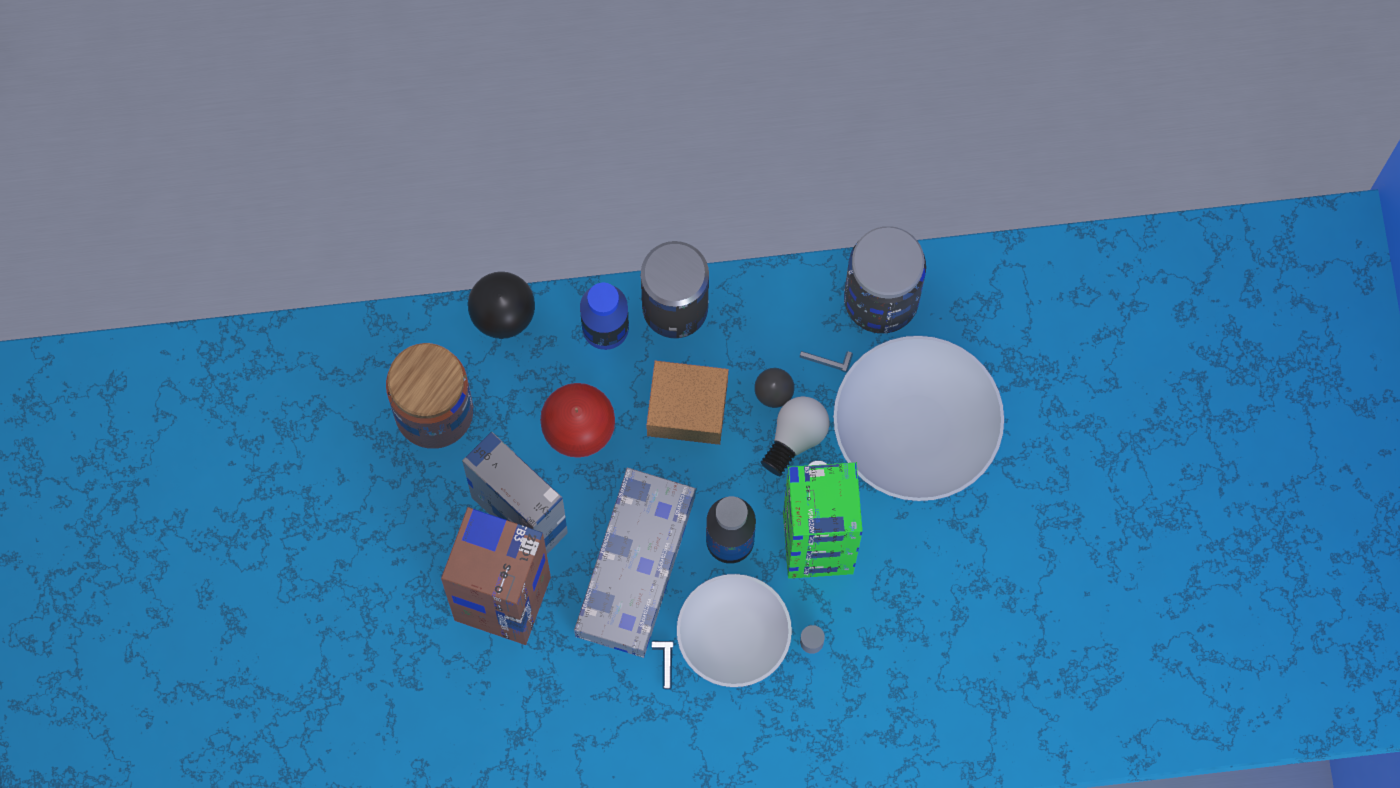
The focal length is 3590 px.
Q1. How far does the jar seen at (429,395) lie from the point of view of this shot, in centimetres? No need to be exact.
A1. 343 cm

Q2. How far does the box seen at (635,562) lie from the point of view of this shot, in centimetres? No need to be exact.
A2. 348 cm

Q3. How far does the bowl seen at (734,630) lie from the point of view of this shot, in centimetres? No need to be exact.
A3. 350 cm

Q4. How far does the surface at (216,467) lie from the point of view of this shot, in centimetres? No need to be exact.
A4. 354 cm

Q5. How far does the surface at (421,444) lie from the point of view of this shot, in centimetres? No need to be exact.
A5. 353 cm

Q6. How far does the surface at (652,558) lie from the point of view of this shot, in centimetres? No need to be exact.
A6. 348 cm

